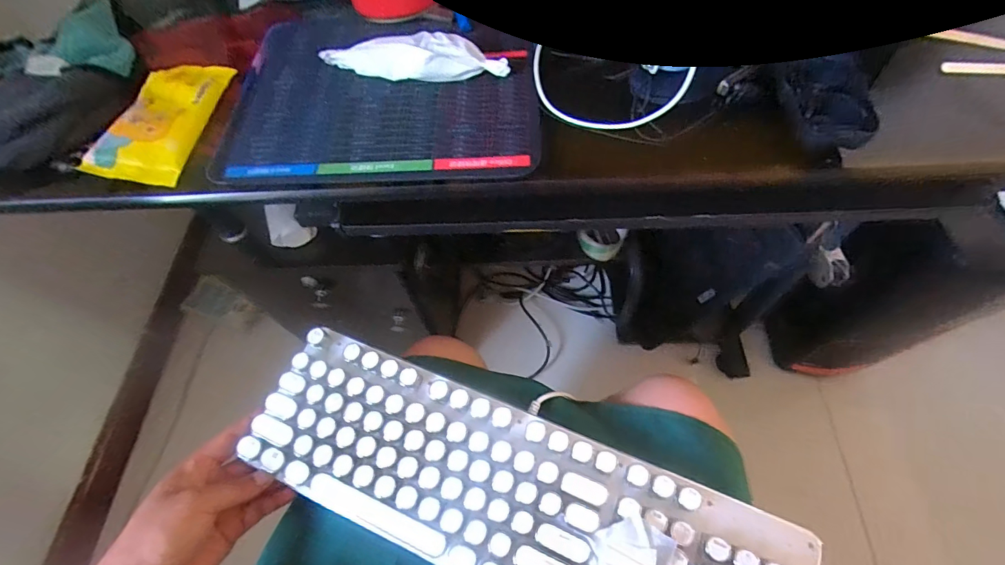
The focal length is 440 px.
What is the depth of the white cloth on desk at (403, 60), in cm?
38.3
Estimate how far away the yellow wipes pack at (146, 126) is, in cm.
37.3
